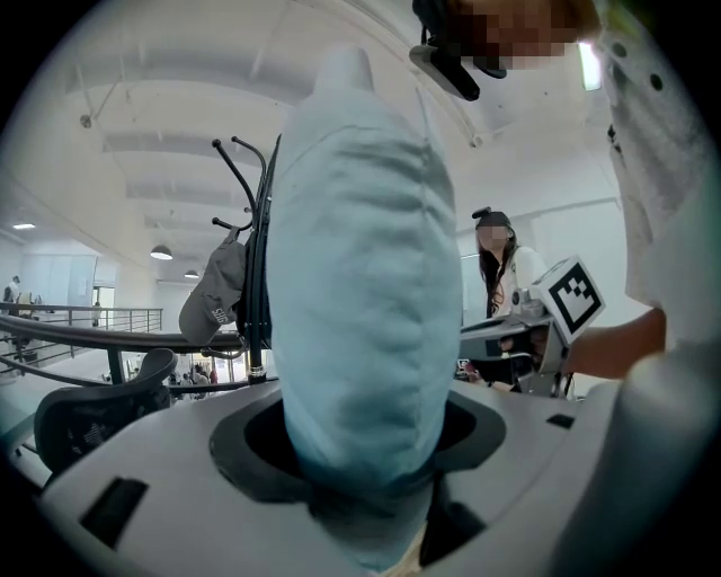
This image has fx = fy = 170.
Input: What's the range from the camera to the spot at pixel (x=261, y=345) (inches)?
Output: 15.7 in.
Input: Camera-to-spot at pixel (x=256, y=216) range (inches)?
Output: 15.5 in.
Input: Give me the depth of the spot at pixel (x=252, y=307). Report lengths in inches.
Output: 15.1 in.
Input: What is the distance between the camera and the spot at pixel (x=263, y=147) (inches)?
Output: 84.6 in.
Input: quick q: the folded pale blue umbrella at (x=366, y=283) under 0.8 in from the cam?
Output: No.
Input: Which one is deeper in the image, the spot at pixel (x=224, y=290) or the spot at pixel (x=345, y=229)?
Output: The spot at pixel (x=224, y=290).
